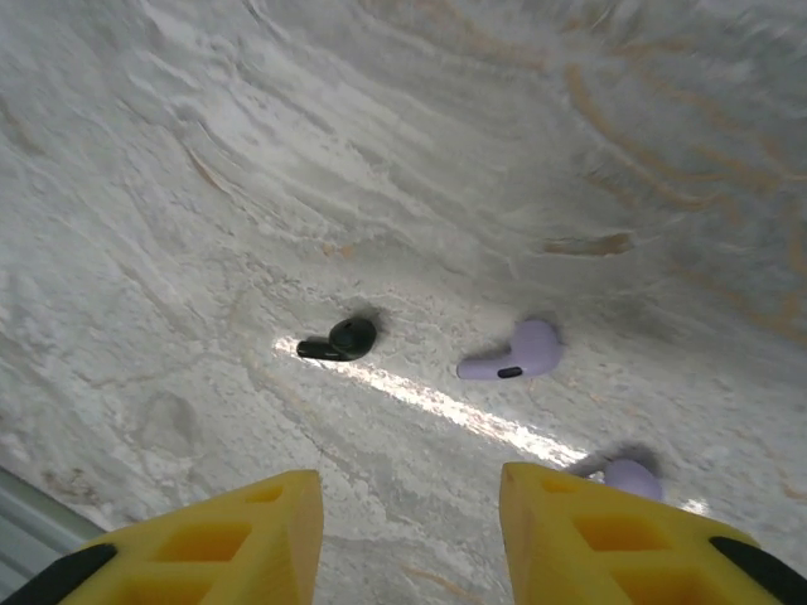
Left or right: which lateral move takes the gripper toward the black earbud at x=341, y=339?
Left.
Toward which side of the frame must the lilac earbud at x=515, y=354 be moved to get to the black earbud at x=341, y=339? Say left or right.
Left.
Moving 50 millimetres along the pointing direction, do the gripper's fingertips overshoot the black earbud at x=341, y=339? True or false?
False.
